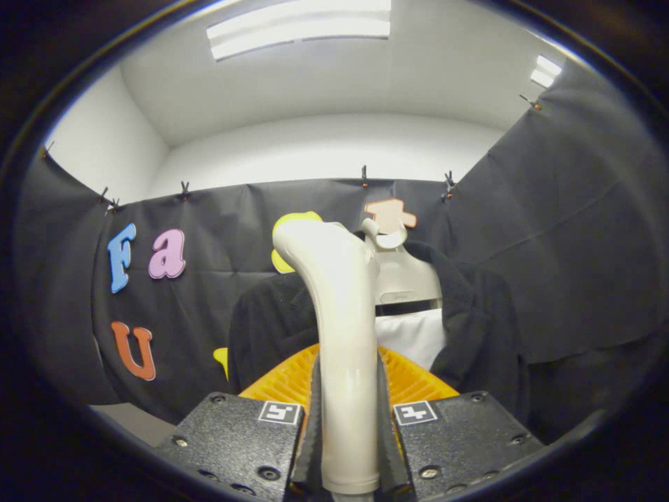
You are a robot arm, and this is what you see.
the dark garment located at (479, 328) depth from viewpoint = 207 mm
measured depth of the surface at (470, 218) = 673 mm
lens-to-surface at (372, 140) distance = 1251 mm
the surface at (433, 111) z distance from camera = 1342 mm
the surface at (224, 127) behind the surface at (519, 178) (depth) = 923 mm
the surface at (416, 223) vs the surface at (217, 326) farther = the surface at (416, 223)
